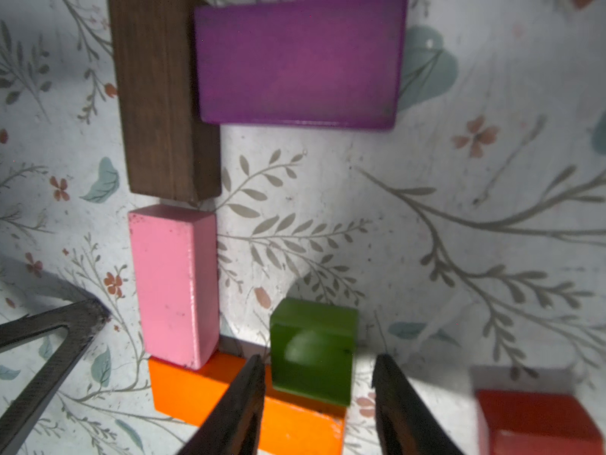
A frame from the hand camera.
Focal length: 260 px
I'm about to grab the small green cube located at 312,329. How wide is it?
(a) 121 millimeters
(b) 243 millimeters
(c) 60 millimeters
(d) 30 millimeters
d
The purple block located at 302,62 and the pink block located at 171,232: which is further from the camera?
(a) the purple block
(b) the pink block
b
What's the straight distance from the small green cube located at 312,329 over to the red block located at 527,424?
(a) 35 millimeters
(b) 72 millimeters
b
